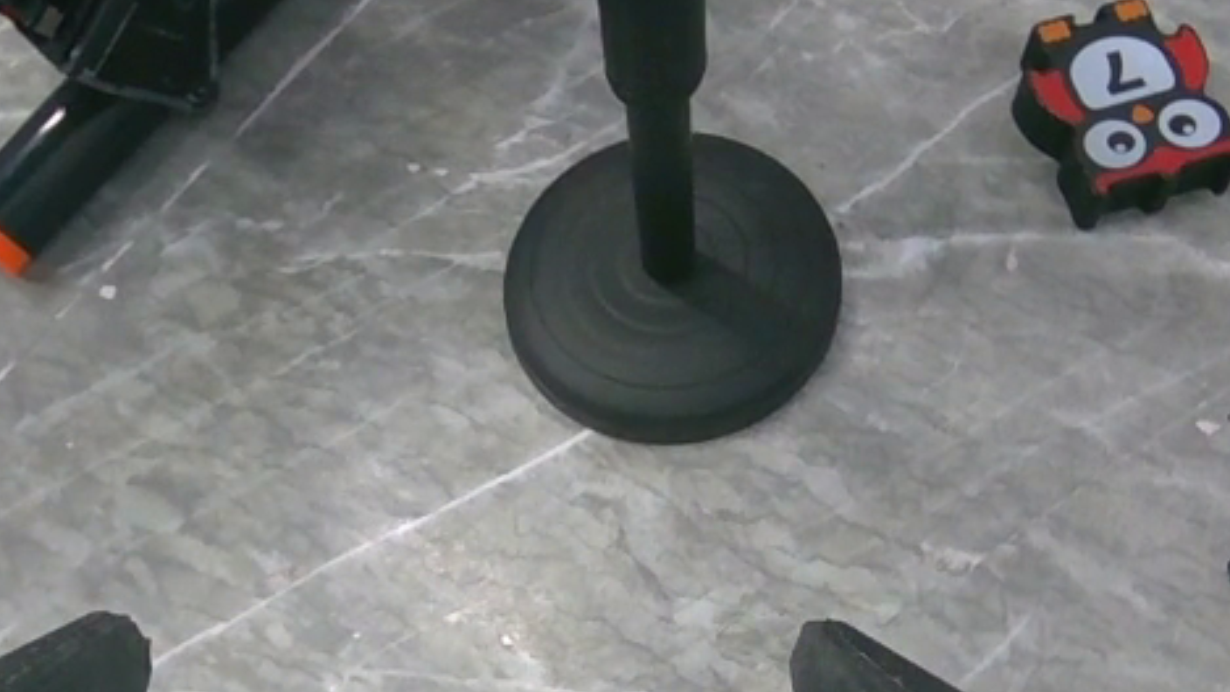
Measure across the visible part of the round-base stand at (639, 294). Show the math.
Physical span ≈ 10.7 cm
Opposite edges: (508, 308), (839, 274)
Span in pixels = √((839 - 508)² + (308 - 274)²) = 333 px
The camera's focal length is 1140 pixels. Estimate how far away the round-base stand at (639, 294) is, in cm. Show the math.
Distance from the camera = focal length · physical span / span in pixels = 1140 · 10.7 / 333 = 36.6 cm
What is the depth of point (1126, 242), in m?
0.360
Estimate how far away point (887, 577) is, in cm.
33.8
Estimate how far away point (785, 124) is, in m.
0.396
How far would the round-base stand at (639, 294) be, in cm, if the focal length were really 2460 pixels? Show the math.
Distance from the camera = focal length · physical span / span in pixels = 2460 · 10.7 / 333 = 79.0 cm
